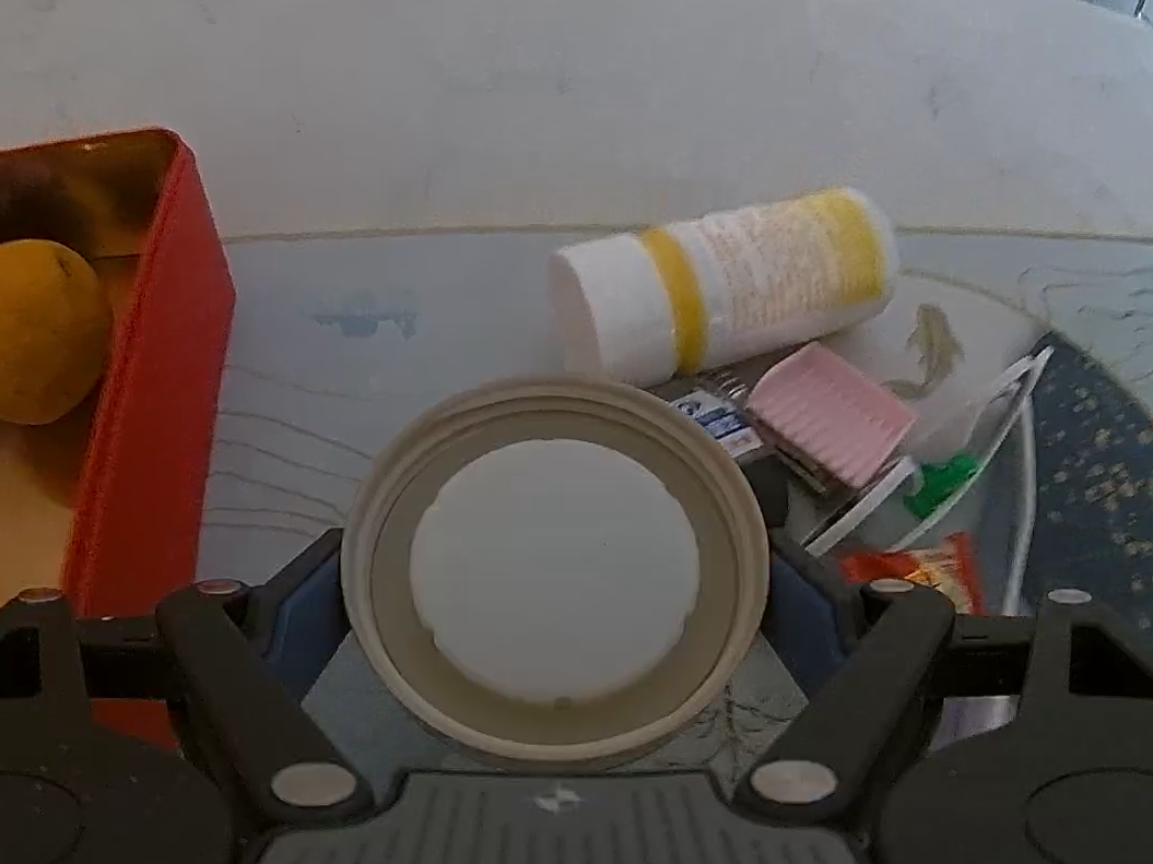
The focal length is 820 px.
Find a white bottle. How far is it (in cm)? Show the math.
Location: (726, 274)
Edge pixels: (712, 213), (742, 359)
Span in the image = √((742 − 712)² + (359 − 213)²) = 149 px
True span ≈ 4.3 cm
Depth = focal length × true span / span in the image = 820 × 4.3 / 149 = 23.7 cm
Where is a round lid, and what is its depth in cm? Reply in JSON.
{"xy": [559, 570], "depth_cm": 13.8}
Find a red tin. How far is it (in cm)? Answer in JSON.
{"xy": [150, 407], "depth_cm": 17.9}
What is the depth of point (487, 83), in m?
0.35
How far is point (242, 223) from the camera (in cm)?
28.6
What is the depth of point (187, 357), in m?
0.21
